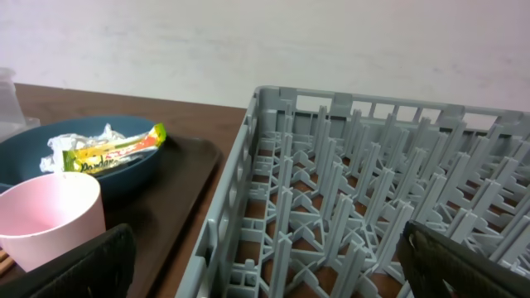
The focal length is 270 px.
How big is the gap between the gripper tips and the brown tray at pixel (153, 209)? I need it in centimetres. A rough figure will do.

27 cm

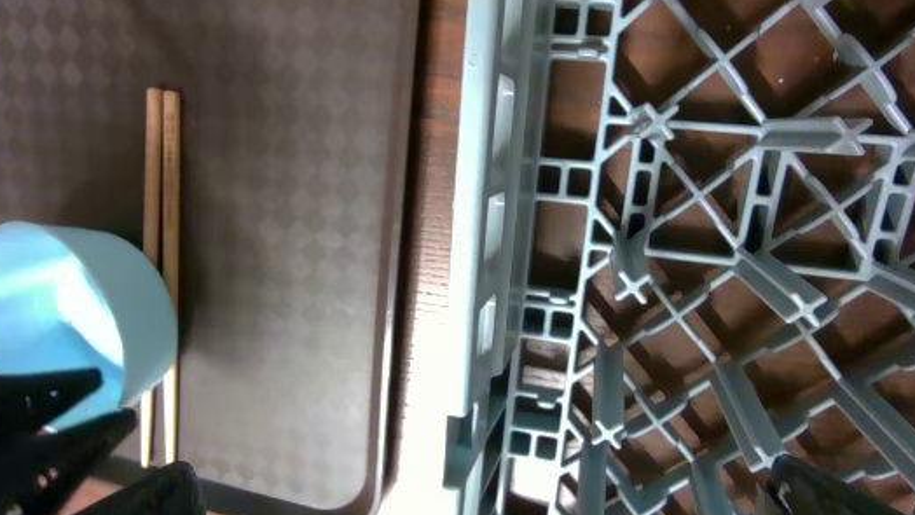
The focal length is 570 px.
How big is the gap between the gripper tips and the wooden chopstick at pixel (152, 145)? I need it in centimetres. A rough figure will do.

30 cm

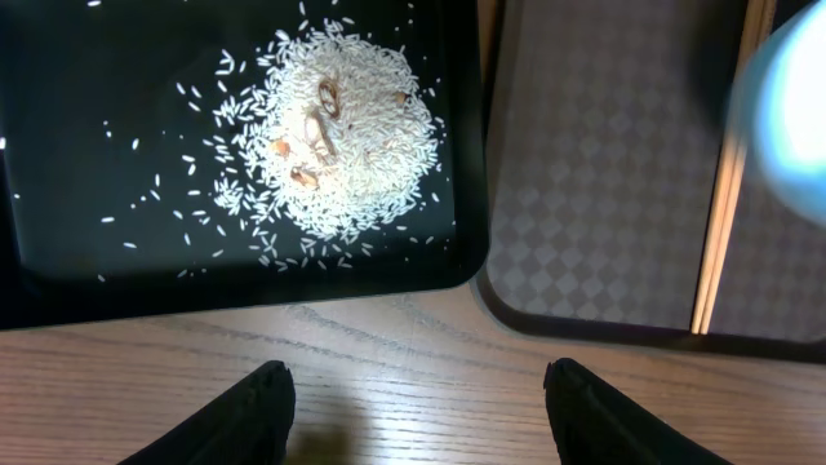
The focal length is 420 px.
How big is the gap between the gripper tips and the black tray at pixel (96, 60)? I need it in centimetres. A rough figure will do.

26 cm

